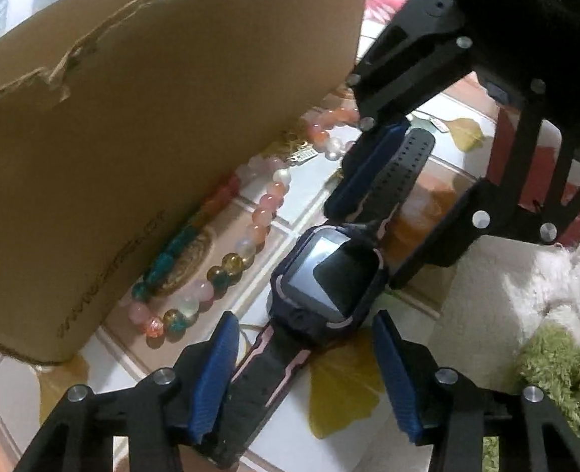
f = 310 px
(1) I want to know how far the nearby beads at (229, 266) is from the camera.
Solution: Around 130 mm.
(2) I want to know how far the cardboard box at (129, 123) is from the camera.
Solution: Around 88 mm.
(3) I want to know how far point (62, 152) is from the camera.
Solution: Around 70 mm.
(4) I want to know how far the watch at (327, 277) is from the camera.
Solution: Around 119 mm.
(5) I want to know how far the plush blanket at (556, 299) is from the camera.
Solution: Around 117 mm.
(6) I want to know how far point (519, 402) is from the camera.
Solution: Around 56 mm.
